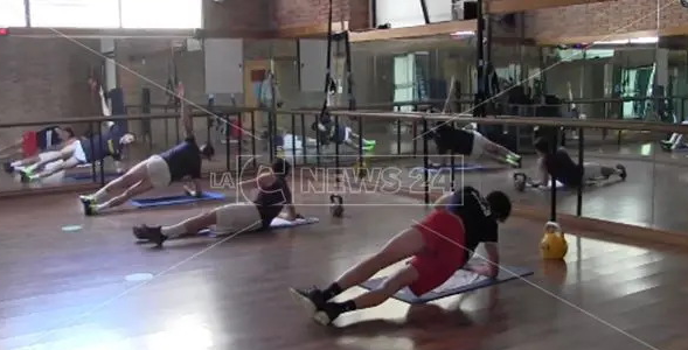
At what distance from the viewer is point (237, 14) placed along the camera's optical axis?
10.1m

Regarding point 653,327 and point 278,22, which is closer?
point 653,327

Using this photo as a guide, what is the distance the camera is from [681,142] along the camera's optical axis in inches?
225

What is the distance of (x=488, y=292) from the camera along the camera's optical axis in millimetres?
4109

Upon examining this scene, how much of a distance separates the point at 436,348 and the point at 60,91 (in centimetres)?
693

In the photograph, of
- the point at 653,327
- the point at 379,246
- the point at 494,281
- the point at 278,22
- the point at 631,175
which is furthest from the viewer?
the point at 278,22

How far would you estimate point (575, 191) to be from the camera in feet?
20.8

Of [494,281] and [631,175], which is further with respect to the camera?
[631,175]

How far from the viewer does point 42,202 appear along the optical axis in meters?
7.42

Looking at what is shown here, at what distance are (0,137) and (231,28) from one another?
312cm

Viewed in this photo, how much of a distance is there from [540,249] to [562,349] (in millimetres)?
1741

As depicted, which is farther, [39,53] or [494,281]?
[39,53]

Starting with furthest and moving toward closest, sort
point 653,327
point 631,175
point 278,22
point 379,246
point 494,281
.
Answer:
point 278,22 → point 631,175 → point 379,246 → point 494,281 → point 653,327

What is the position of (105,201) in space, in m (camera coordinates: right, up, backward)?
(-2.14, -0.24, -6.91)

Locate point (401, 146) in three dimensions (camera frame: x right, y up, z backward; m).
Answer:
(0.64, 0.32, -8.63)

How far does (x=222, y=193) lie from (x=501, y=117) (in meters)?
2.96

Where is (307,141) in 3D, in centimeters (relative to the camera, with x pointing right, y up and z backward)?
(-44, 40, -935)

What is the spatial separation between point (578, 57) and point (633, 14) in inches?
26.1

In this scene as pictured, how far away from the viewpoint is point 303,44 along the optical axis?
991 cm

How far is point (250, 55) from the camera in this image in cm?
1001

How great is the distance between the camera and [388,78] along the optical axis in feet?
30.4

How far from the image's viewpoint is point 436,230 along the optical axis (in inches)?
150

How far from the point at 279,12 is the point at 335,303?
283 inches
